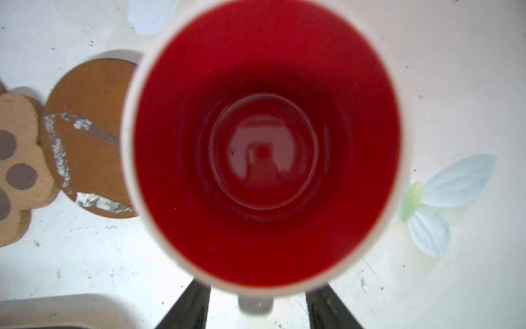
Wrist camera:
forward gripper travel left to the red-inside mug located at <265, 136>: 6.7 cm
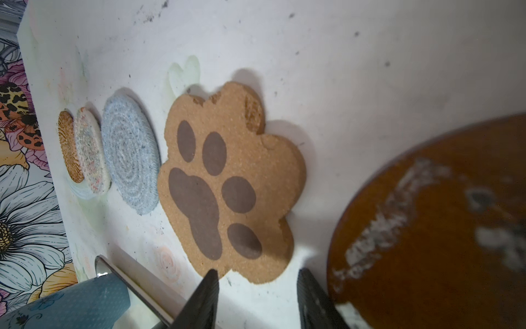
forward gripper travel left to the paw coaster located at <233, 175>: 2.9 cm
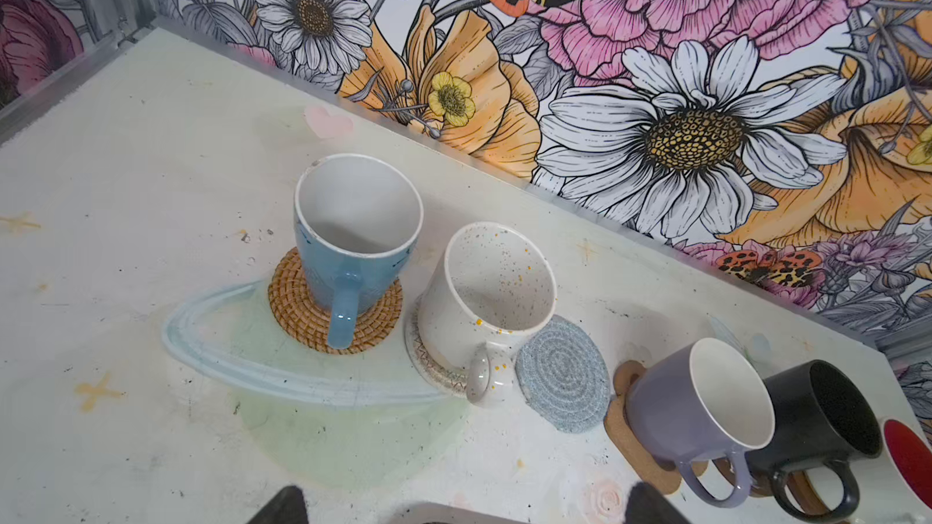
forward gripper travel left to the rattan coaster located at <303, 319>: 20.7 cm
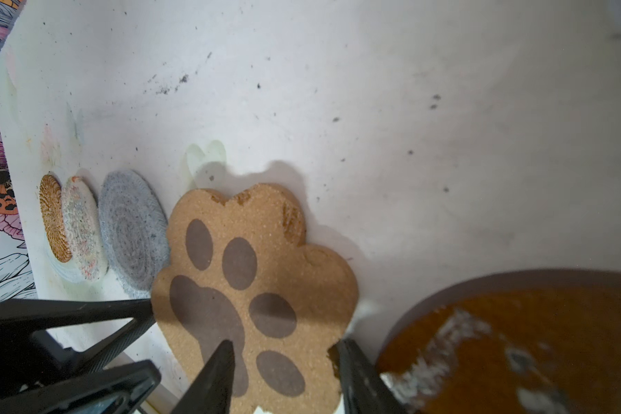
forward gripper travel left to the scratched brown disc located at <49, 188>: 22.0 cm
